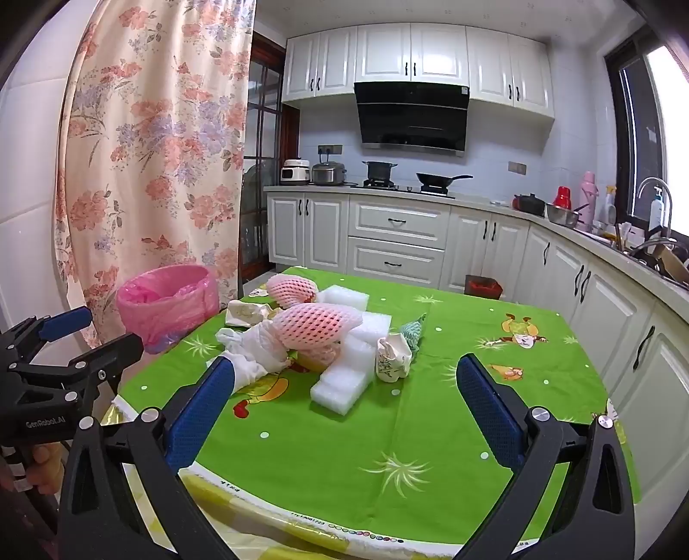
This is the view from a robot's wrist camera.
Estimate depth: pixel <465, 426>. [meters]
Answer: 0.285m
Are the camera and pixel <473, 454> separated by more than 0.12m?
Answer: yep
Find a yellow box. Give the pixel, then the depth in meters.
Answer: no yellow box in this image
